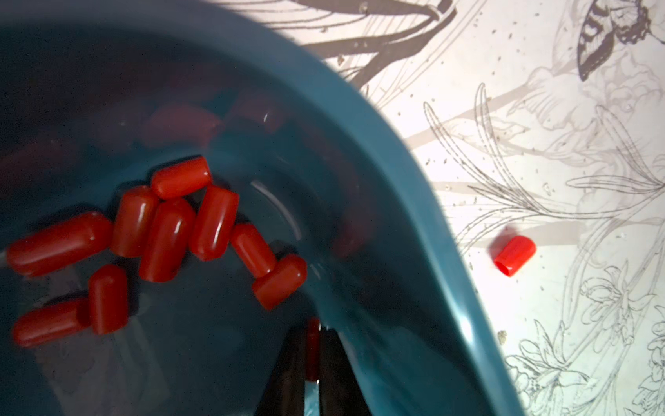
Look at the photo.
Question: Guess how far point 199,140 is from the lens. Report lengths in cm.
Answer: 8.3

Question: Guess how far point 30,386 is from the lens. Report lengths in cm.
Answer: 7.4

Question: Guess how far point 612,48 is from the lens. Report lengths in cm.
Answer: 14.0

Question: Guess how far point 499,18 is from the lens. Report lengths in cm.
Answer: 12.0

Question: Guess how far point 528,80 is from the lens. Report lengths in cm.
Answer: 12.6

Question: Guess how far point 613,293 is from the lens. Report lengths in cm.
Answer: 14.8

